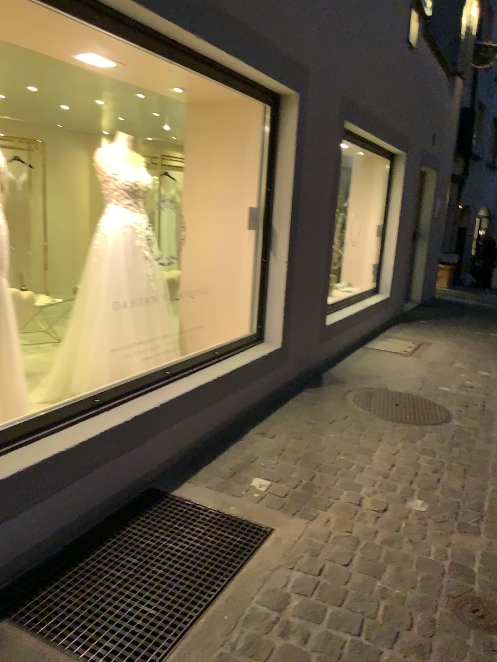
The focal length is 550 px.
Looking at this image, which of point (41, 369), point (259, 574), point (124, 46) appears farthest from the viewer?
point (41, 369)

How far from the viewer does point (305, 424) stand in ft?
11.3

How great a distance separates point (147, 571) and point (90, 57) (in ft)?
7.59

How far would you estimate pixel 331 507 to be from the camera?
251 cm

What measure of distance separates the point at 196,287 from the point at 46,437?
209 centimetres

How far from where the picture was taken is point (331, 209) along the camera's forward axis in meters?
4.33

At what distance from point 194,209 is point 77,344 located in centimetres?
126

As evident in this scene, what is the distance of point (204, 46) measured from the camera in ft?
8.53

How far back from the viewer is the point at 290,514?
2424mm

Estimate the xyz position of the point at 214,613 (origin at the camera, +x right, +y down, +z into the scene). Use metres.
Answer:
(-0.11, 0.96, 1.81)

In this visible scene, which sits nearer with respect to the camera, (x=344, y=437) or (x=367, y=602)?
(x=367, y=602)

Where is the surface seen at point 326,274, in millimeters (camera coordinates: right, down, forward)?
(631, -398, 4395)

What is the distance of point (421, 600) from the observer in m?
1.93

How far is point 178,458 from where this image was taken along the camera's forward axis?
2855mm

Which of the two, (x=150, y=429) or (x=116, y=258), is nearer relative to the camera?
(x=150, y=429)

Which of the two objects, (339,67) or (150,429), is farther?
(339,67)

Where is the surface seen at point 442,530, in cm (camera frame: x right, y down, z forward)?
(84, 89, 235)

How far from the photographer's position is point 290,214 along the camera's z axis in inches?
148

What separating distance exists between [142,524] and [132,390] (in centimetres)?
65

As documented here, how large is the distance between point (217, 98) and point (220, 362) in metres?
1.81

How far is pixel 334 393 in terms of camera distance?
406 cm

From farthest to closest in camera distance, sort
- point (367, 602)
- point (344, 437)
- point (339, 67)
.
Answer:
point (339, 67), point (344, 437), point (367, 602)

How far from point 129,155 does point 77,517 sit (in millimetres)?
2189
